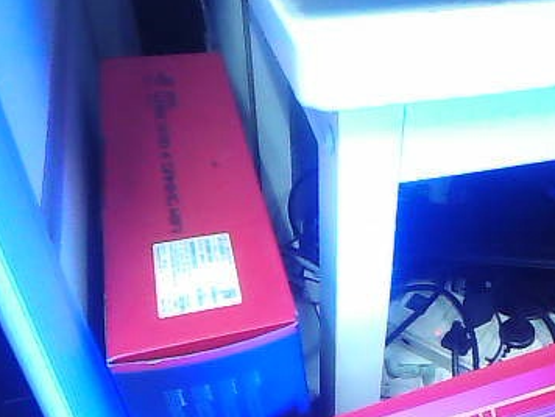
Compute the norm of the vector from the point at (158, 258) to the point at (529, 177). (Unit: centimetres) Roughly 49.4 cm
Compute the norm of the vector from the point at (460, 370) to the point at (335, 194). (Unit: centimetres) Roughly 33.1 cm
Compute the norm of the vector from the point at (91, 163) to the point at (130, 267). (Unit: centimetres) Roughly 14.2 cm
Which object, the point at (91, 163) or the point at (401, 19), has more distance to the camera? The point at (91, 163)
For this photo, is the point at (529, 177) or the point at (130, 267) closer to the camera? The point at (130, 267)
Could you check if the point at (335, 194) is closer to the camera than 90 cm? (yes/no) Yes
